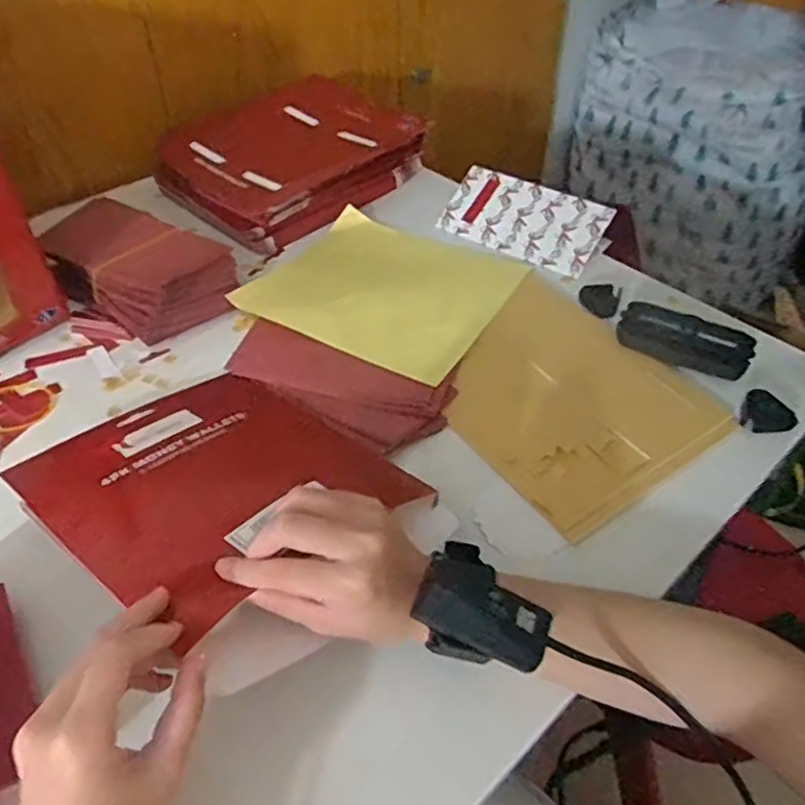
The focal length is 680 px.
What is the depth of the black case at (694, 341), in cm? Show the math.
Opposite edges: (617, 322), (750, 359)
Actual size ≈ 12.1 cm
Apparent size = √((750 − 617)² + (359 − 322)²) = 138 px
Distance from the camera = focal length × actual size ÷ apparent size = 680 × 12.1 ÷ 138 = 59.6 cm
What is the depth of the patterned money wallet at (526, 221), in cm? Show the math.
Opposite edges: (451, 196), (598, 249)
Actual size ≈ 16.8 cm
Apparent size = √((598 − 451)² + (249 − 196)²) = 156 px
Distance from the camera = focal length × actual size ÷ apparent size = 680 × 16.8 ÷ 156 = 73.2 cm
